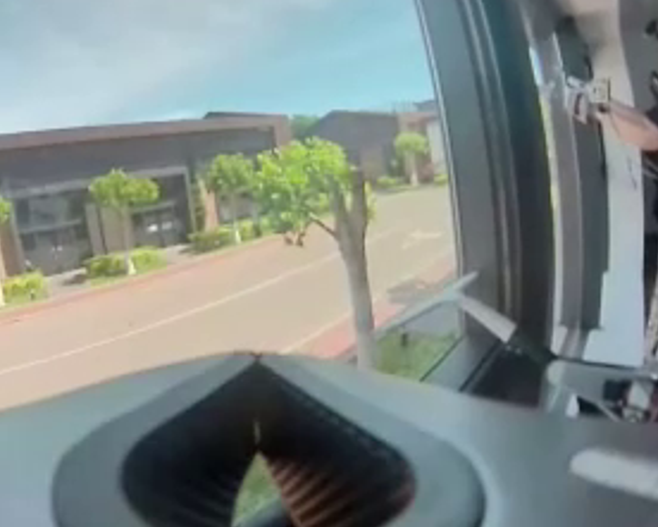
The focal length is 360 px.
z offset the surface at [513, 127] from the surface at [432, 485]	423 mm.
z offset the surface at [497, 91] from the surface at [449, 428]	392 mm.
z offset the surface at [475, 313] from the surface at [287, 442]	341 mm.
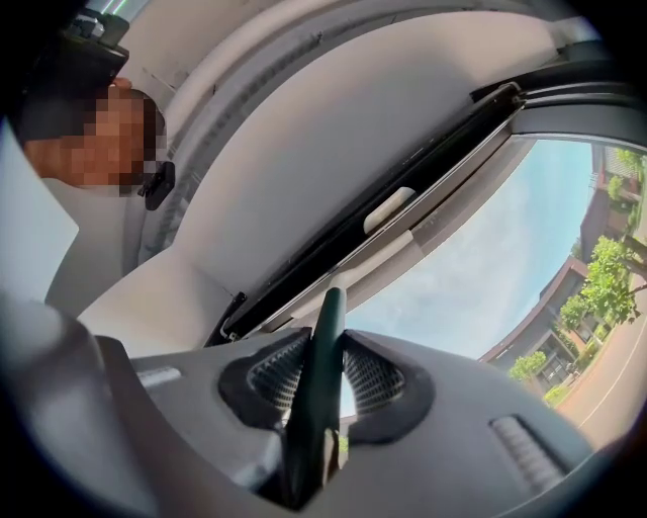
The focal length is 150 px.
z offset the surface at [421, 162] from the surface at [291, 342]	68 mm.
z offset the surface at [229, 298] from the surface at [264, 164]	137 mm.
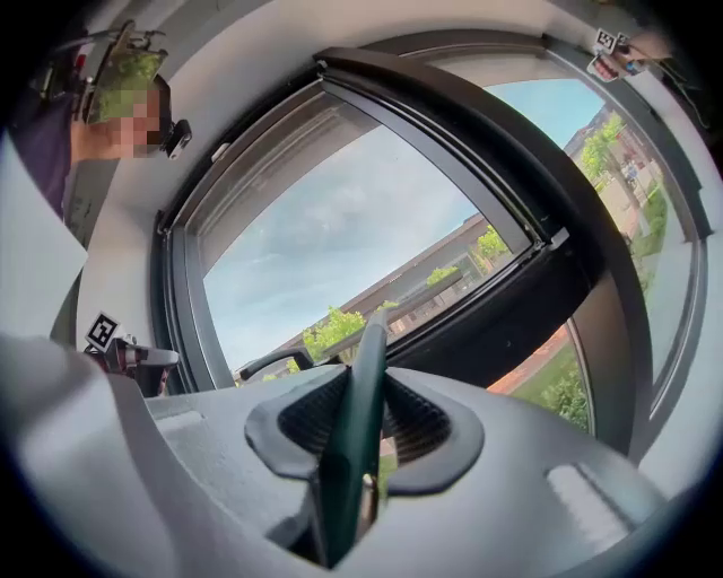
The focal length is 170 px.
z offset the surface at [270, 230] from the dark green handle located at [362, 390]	393 mm.
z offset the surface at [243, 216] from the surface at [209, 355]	83 mm.
